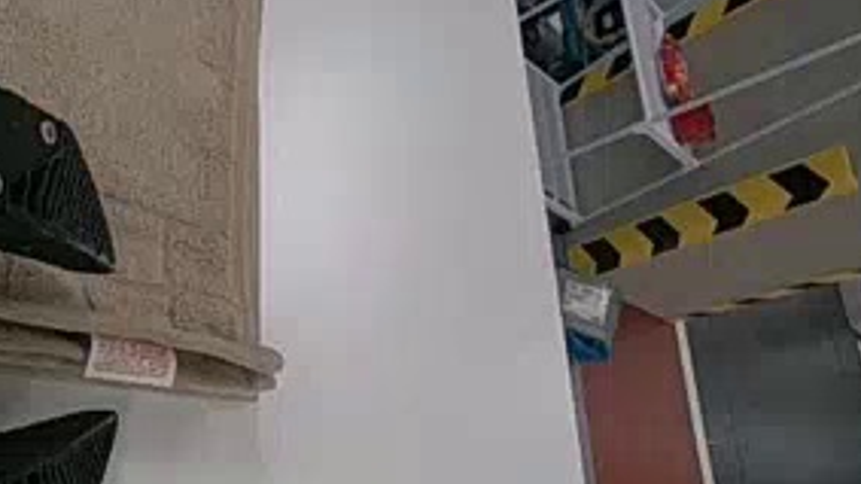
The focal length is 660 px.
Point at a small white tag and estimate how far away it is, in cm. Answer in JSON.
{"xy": [135, 363], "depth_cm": 22.3}
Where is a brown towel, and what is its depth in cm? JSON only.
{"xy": [126, 50], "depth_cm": 26.7}
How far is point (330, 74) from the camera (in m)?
0.36
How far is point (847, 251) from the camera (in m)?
2.09
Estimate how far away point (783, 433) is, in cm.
347.4
